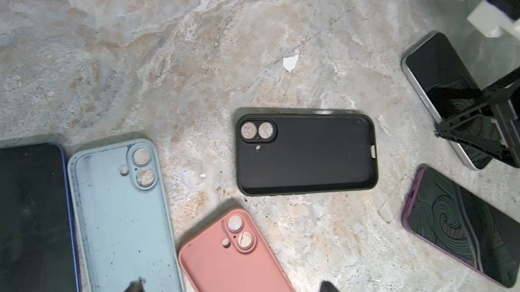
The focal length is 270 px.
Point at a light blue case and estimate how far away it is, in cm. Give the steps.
Position in the image: (122, 211)
Opposite edges: (81, 244), (171, 227)
Size in pixels = sqrt((171 - 81)**2 + (244 - 227)**2) = 92 px
Physical size ~ 7.6 cm
Distance = focal length * physical size / size in pixels = 270 * 7.6 / 92 = 22.3 cm
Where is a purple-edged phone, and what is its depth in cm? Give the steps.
Position in the image: (447, 215)
Opposite edges: (450, 254), (483, 200)
Size in pixels = sqrt((483 - 450)**2 + (254 - 200)**2) = 63 px
Physical size ~ 7.2 cm
Distance = focal length * physical size / size in pixels = 270 * 7.2 / 63 = 30.9 cm
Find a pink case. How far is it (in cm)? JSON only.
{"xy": [241, 284], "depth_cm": 24.8}
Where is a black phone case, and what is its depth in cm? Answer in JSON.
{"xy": [318, 154], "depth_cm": 27.6}
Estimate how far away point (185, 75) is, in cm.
25.9
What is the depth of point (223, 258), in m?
0.247
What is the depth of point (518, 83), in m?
0.229
